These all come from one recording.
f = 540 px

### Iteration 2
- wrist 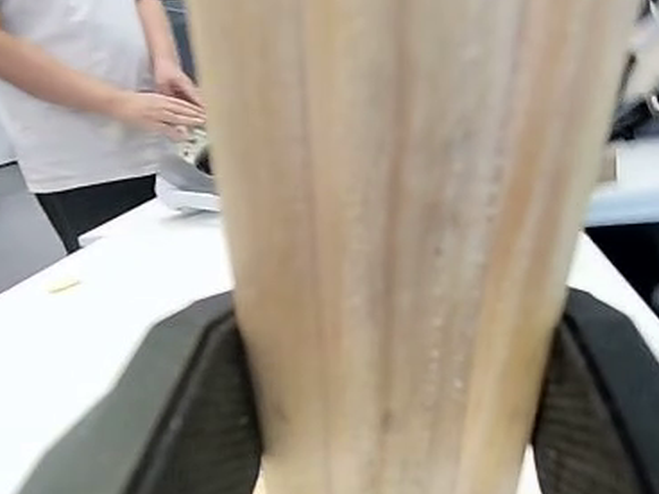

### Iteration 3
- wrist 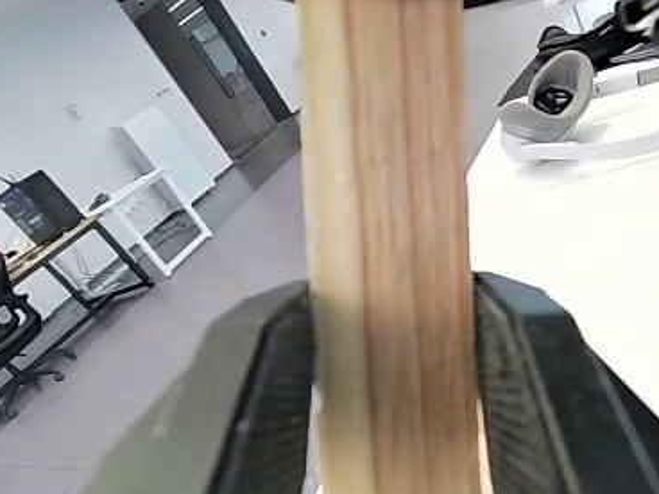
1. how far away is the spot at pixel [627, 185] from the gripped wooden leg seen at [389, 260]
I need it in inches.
23.5 in
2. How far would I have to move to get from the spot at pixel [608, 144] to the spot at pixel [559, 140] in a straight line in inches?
3.1 in
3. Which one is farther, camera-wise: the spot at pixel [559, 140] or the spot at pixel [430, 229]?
The spot at pixel [559, 140]
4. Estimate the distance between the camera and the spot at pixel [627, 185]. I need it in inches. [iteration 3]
23.2 in
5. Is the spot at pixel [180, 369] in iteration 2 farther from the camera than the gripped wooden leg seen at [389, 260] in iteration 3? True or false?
False
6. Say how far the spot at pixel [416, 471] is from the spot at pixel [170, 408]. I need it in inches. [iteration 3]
2.0 in
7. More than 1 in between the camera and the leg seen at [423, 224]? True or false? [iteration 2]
True
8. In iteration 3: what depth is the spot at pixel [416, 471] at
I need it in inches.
3.7 in
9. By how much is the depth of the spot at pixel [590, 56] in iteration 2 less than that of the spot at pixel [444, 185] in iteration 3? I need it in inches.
1.2 in
